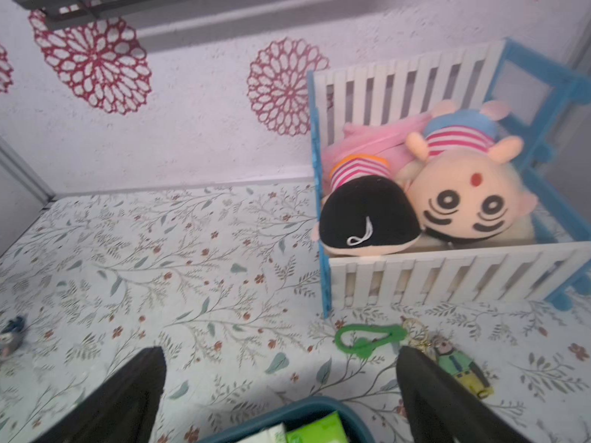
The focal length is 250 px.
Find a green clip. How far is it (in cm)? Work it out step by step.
Position in the image: (364, 345)
Edges: (335, 341), (394, 341)
Size in pixels = 394 - 335 = 59 px
Physical size ≈ 7.5 cm
Depth = focal length * physical size / size in pixels = 250 * 7.5 / 59 = 31.8 cm
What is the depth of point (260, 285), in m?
0.416
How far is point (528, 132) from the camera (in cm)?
33.2
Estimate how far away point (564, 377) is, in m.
0.278
